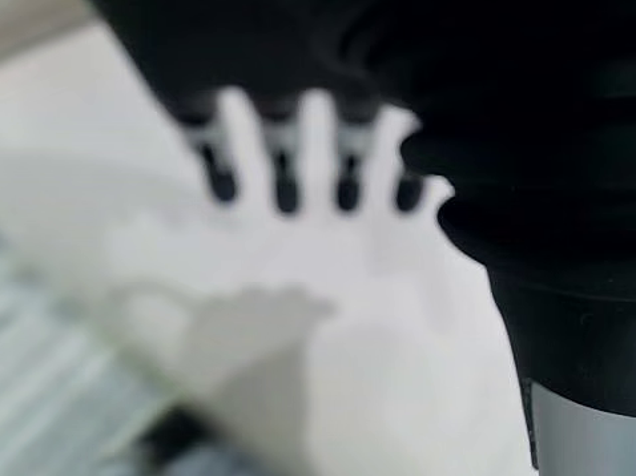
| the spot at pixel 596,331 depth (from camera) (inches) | 3 |
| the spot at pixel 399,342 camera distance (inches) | 17 |
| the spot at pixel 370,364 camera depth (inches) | 17 |
